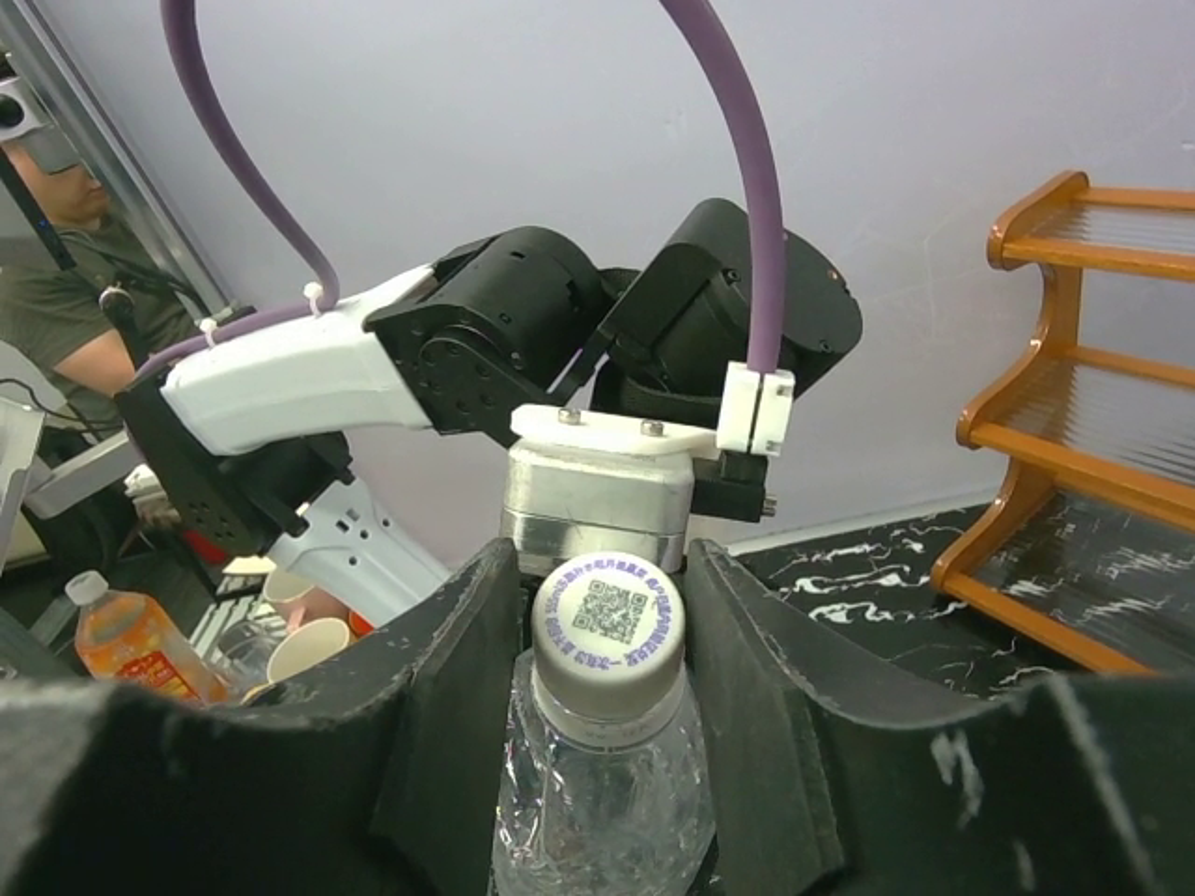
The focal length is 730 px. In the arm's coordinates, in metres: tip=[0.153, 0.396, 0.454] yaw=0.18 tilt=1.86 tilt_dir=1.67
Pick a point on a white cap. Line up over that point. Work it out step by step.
White cap: pixel (605, 641)
Where the gripper would land: (596, 551)
Error right in the picture ≈ 0.001 m
Error up in the picture ≈ -0.021 m
Picture right, in the arm's axes = (cos(yaw), sin(yaw)) = (cos(0.18), sin(0.18)) = (0.984, 0.179)
Picture up, in the arm's axes = (-sin(yaw), cos(yaw)) = (-0.179, 0.984)
Move = error right × picture right + error up × picture up = 0.001 × (0.984, 0.179) + (-0.021) × (-0.179, 0.984) = (0.005, -0.020) m
Goal = tip + move = (0.153, 0.396) + (0.005, -0.020) = (0.158, 0.376) m
Distance to move = √(0.005² + (-0.020)²) = 0.021 m
Lined up already (within 0.02 m)? 0.021 ≥ 0.02, so no
